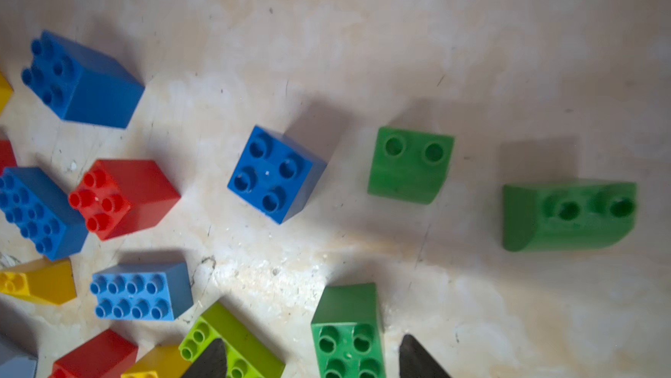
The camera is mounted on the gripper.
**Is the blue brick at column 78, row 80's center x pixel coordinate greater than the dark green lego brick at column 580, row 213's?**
no

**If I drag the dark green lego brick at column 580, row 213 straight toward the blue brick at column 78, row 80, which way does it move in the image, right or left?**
left

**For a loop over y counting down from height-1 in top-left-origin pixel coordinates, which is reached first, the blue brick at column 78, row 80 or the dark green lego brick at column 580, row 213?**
the dark green lego brick

